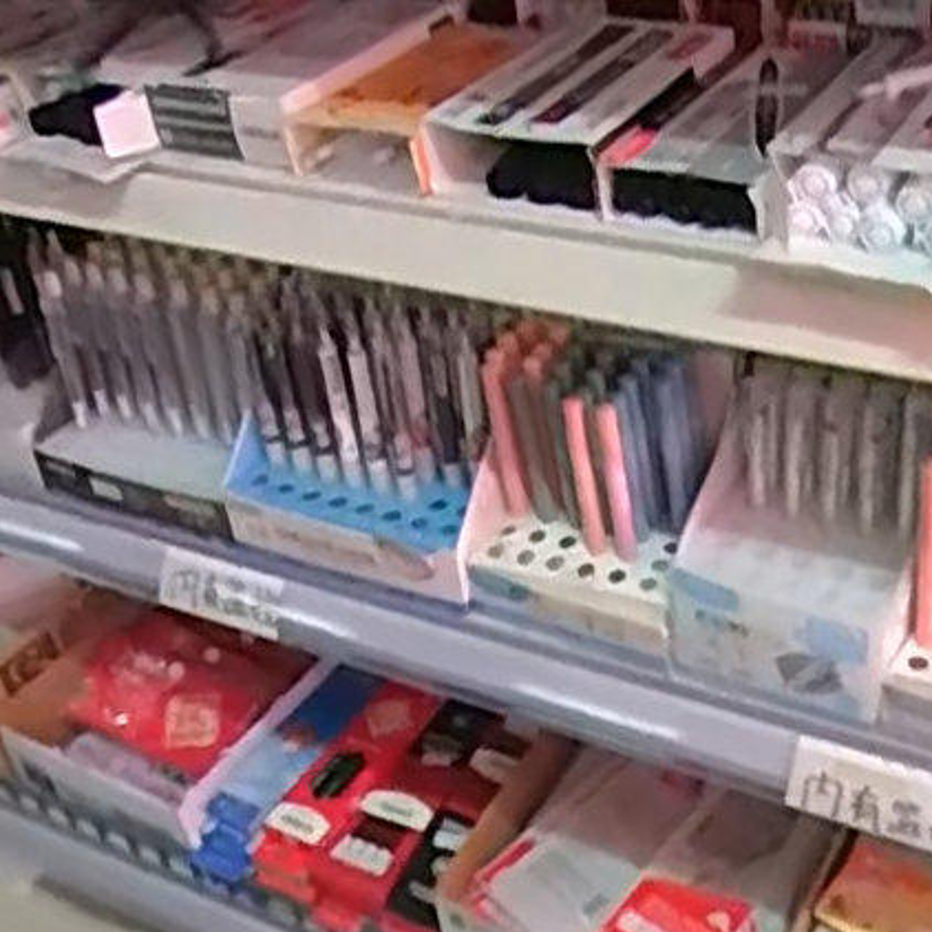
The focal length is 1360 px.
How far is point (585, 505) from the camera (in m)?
0.66
